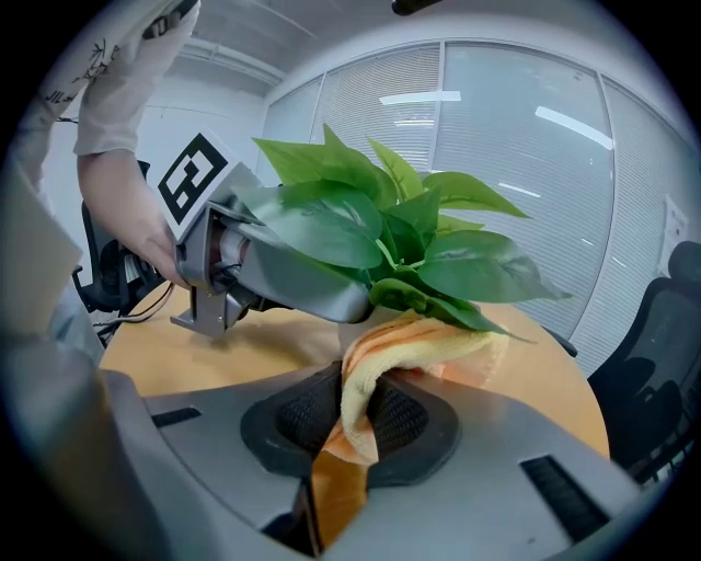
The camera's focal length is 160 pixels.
**Question:** Compared with the point at [458, 140], is the point at [263, 156] farther from the camera?
**Answer:** Yes.

**Question:** What's the straight distance from the point at [333, 299] over to the point at [203, 227]? Measure in cm.
**Answer:** 9.6

**Question:** Pick the nearer of the point at [236, 361] and the point at [203, 227].
**Answer:** point at [203, 227]

**Question:** Now determine: the point at [266, 363] or the point at [218, 236], which is farther from the camera?
**Answer:** point at [266, 363]

**Question:** At what distance from the camera does the point at [333, 299] appear? Measure in cm.
**Answer:** 9.5

**Question:** Find the distance between the point at [236, 361] and the point at [263, 156]. Measure in cm.
**Answer:** 242.4

**Question:** How far are the point at [218, 236] and the point at [458, 140] from each other? Measure in cm.
**Answer:** 114.7

